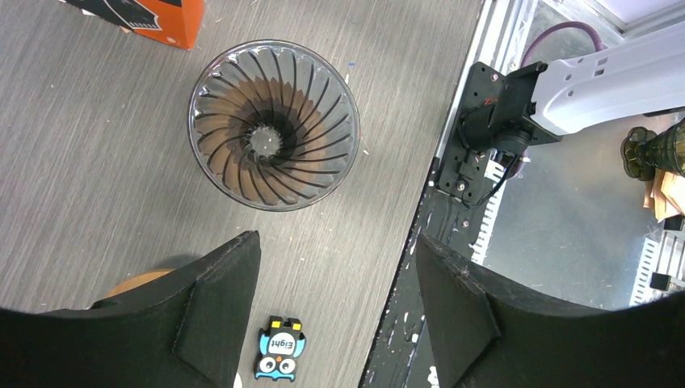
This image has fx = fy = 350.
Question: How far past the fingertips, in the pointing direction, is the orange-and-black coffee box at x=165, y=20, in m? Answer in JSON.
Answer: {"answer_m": 0.26}

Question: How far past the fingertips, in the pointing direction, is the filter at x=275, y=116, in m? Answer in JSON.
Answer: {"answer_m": 0.15}

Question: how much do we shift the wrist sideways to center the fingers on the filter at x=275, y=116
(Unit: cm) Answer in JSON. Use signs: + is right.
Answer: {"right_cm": -5}

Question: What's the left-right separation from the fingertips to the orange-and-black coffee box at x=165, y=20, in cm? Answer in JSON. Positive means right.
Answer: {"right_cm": -17}

